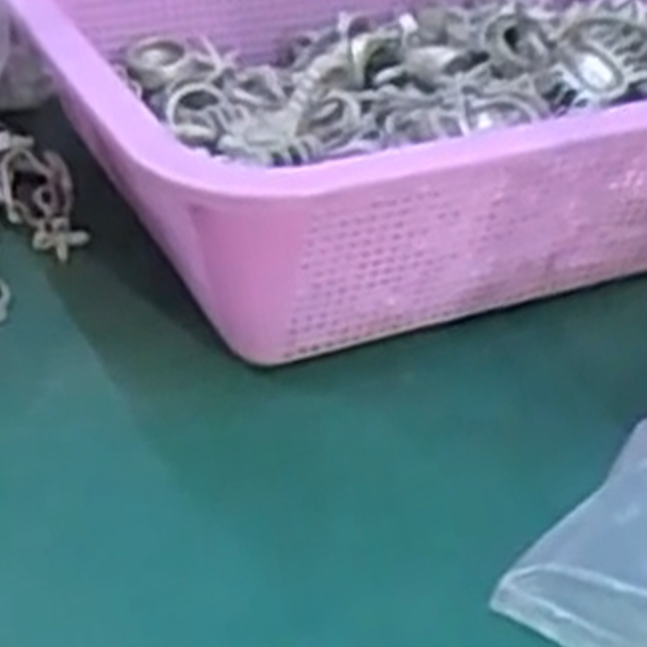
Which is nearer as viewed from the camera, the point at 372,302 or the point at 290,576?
the point at 290,576

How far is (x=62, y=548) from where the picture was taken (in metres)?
0.36

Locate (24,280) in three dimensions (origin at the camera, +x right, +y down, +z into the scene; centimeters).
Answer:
(-8.9, -1.3, 44.8)

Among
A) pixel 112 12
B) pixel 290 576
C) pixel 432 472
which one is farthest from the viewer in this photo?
pixel 112 12

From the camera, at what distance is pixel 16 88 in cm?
51.6

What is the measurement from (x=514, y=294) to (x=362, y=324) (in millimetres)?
52

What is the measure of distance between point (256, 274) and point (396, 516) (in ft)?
0.23

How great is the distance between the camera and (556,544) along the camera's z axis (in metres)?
0.35

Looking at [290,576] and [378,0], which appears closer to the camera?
[290,576]

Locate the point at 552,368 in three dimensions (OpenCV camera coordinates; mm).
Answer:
(67, 13, 424)

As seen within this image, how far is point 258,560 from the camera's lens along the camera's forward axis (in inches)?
13.94

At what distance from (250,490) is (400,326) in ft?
0.26

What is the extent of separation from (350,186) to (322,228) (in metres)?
0.02

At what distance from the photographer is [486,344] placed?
438 mm

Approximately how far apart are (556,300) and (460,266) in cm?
4.9

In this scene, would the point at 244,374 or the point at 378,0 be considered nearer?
the point at 244,374

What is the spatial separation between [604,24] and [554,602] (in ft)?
0.77

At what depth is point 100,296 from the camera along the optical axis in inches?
17.41

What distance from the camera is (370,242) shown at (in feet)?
1.26

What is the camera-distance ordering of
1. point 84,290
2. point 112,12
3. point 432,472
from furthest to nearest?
point 112,12
point 84,290
point 432,472

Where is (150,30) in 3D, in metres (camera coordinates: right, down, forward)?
(-0.064, -0.109, 0.550)

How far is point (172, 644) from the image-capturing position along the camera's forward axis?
13.06 inches

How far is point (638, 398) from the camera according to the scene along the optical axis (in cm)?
40.9
